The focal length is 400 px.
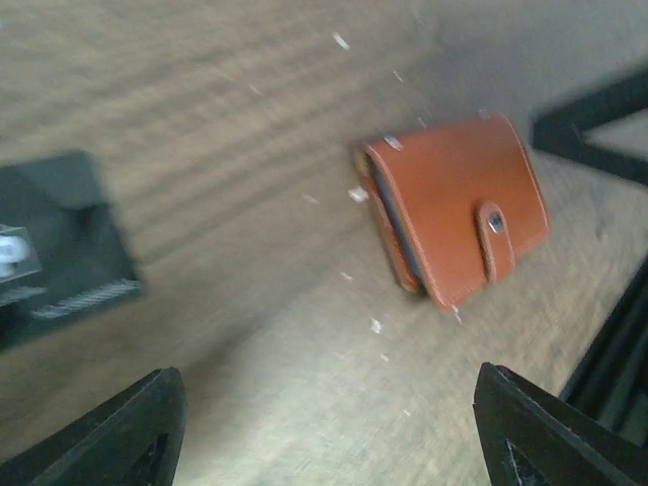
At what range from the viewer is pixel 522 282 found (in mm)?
227

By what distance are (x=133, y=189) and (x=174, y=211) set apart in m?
0.015

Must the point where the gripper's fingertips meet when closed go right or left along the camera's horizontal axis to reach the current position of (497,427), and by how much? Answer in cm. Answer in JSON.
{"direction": "right", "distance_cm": 3.5}

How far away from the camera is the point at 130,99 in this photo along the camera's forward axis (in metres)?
0.142

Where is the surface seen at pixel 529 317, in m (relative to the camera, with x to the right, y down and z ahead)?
(0.114, 0.040, 0.224)

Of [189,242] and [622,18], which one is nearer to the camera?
[189,242]

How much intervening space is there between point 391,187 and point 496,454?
4.54 inches

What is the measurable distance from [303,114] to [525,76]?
0.589 ft

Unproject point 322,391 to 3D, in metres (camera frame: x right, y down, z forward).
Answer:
(-0.002, 0.058, 0.158)

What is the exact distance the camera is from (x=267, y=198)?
16.1 cm

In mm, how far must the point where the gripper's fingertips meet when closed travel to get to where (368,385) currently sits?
78

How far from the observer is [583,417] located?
2.57 inches

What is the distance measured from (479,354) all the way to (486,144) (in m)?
0.110

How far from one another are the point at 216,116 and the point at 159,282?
0.225 feet

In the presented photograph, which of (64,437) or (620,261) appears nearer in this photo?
(64,437)

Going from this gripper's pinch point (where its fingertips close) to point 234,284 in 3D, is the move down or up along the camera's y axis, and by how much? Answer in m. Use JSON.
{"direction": "up", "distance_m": 0.021}

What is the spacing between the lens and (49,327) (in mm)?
119

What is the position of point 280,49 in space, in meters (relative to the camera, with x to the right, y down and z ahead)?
(-0.021, -0.088, 0.177)

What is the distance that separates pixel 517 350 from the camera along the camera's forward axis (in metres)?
0.215

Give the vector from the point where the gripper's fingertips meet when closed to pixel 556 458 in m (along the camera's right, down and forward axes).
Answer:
(0.036, -0.001, -0.032)

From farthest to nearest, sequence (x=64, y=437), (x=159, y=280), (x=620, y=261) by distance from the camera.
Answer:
(x=620, y=261) > (x=159, y=280) > (x=64, y=437)

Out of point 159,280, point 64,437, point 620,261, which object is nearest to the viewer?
point 64,437

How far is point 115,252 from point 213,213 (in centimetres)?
3.6

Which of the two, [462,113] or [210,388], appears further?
[462,113]

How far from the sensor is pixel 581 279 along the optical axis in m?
0.256

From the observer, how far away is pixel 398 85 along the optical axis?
20.7cm

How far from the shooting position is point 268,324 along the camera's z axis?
152 mm
